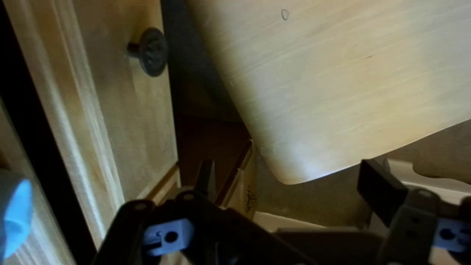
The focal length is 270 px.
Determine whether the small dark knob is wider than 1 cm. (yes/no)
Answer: Yes
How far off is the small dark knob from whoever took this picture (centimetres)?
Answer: 17.4
